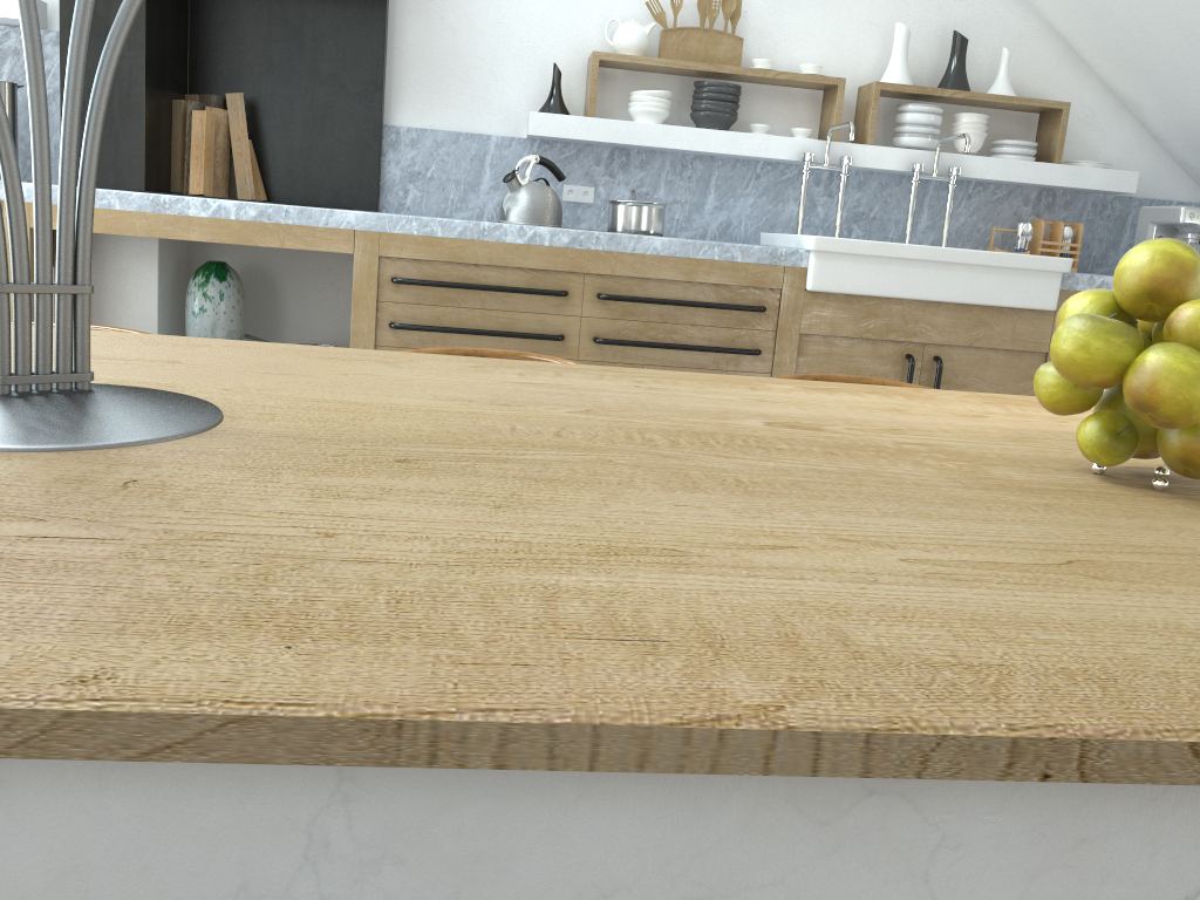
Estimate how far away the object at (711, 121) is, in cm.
448.4
